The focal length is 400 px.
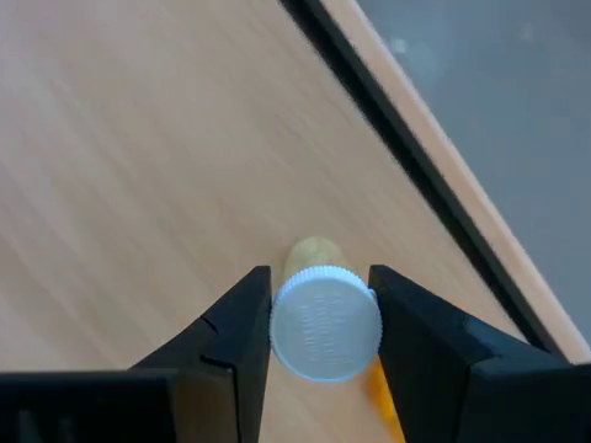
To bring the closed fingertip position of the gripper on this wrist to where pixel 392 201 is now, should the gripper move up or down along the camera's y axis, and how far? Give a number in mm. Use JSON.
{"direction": "up", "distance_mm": 26}

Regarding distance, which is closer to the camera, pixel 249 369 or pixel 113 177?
pixel 249 369

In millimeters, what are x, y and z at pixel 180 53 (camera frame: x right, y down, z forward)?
(-40, -59, 140)

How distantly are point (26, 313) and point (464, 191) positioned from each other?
18.7cm

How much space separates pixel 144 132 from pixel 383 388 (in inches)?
5.19

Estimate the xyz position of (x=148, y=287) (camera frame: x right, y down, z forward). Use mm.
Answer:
(-53, 24, 146)

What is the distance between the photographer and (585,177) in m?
1.123

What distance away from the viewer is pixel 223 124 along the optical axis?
0.144 meters

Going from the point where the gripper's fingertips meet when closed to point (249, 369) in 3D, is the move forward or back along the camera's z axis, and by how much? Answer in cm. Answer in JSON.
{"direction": "back", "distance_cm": 3.6}

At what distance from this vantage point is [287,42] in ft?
0.476

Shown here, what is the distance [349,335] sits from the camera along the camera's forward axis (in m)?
0.090

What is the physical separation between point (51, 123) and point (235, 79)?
0.213ft

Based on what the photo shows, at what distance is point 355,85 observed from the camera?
156 millimetres

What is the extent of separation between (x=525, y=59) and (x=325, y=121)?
116.6 centimetres

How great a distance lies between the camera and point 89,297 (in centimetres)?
14.3

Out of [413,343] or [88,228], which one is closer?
[413,343]

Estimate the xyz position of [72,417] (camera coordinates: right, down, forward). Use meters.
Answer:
(-0.020, 0.018, 0.035)

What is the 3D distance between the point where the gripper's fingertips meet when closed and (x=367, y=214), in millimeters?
54

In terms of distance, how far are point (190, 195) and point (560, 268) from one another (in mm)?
1274

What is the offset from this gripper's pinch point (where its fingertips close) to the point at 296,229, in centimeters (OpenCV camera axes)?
(-0.9, -1.5, 4.3)

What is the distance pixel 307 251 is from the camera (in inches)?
5.84

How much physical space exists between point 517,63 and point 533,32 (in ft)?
0.304

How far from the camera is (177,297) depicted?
14.8 centimetres

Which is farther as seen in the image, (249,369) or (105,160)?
(105,160)

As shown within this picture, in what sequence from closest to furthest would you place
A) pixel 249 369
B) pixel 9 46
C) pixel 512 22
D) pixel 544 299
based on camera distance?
pixel 249 369, pixel 9 46, pixel 544 299, pixel 512 22

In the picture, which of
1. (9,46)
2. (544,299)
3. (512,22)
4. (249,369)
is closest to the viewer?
(249,369)

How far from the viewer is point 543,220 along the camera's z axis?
1.116m
